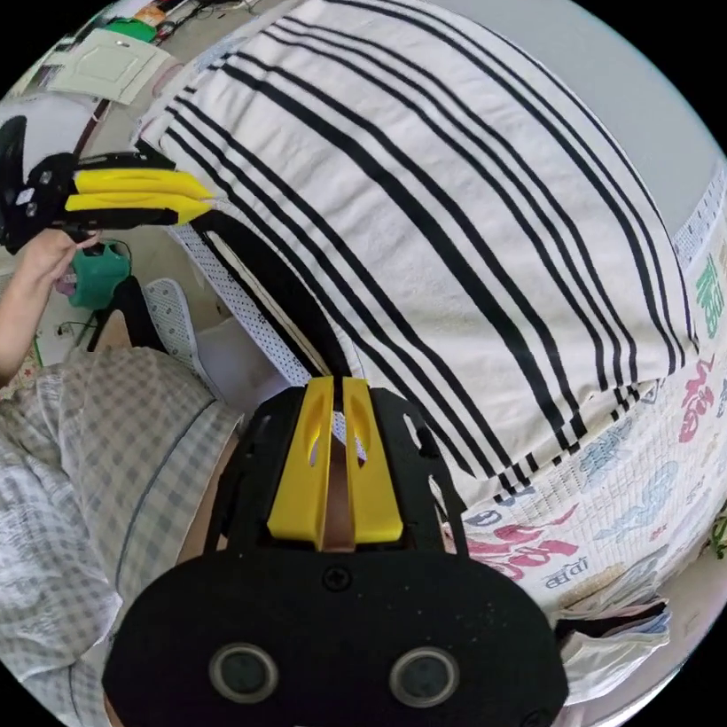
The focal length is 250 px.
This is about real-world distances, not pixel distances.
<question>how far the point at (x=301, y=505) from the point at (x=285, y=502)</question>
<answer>~5 millimetres</answer>
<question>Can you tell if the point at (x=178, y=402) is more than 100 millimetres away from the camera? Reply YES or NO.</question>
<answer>YES</answer>
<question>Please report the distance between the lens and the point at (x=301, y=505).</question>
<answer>~61 millimetres</answer>
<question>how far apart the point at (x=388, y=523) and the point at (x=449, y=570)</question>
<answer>~21 millimetres</answer>
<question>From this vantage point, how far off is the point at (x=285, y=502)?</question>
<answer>~61 millimetres</answer>
